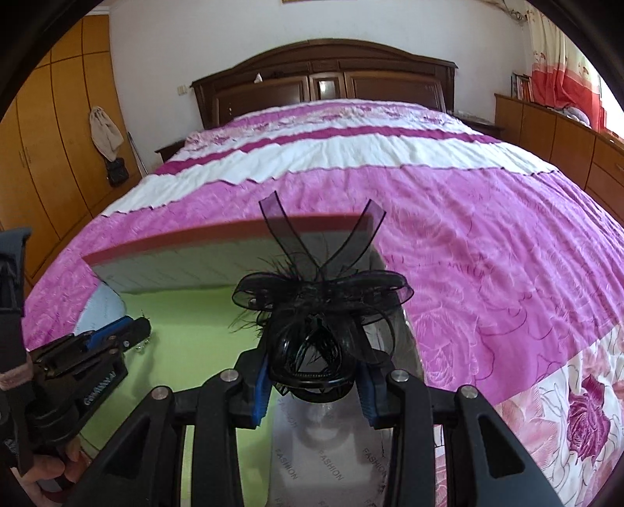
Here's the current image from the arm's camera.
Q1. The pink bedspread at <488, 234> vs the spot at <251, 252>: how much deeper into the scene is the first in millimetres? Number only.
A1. 67

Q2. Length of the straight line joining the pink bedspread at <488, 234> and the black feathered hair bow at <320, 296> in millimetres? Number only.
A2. 235

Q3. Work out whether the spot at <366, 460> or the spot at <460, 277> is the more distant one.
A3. spot at <460, 277>

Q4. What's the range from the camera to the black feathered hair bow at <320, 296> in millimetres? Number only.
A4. 104

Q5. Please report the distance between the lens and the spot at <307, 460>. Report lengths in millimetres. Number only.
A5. 108

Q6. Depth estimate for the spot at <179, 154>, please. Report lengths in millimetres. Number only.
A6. 897

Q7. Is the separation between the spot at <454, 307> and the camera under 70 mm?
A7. no

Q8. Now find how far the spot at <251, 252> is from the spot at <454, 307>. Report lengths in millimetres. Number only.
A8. 158

